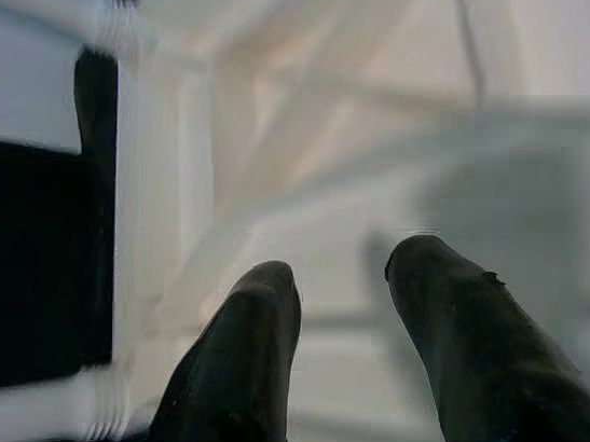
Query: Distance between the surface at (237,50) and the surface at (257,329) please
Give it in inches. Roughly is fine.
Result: 8
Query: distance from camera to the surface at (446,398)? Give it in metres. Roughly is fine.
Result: 0.07
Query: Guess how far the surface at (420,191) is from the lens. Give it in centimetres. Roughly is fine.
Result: 15
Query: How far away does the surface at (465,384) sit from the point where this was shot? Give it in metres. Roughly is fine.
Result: 0.06
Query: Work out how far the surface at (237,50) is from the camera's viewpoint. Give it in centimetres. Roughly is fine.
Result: 24
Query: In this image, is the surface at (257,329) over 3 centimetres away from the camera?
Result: yep
